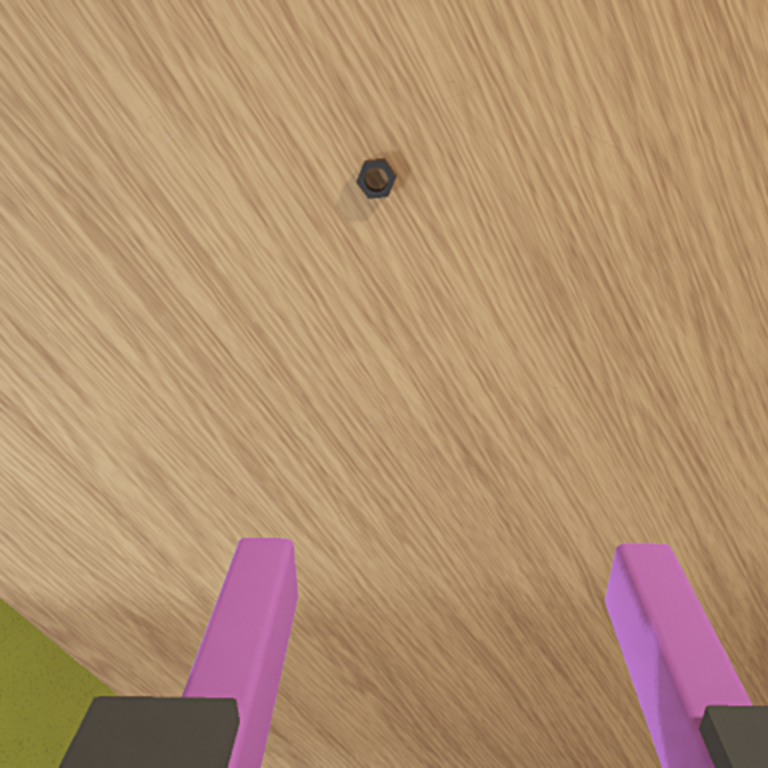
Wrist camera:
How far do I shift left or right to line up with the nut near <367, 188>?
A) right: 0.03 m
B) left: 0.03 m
B)
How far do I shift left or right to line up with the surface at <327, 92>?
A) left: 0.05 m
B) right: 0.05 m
A)
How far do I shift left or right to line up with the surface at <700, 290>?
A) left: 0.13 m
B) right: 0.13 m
B)
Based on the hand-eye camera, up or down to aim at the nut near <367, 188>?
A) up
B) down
A)
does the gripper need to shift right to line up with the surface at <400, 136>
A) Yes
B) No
B)
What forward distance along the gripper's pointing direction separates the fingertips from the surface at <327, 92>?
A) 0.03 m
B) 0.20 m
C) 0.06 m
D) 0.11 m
B)
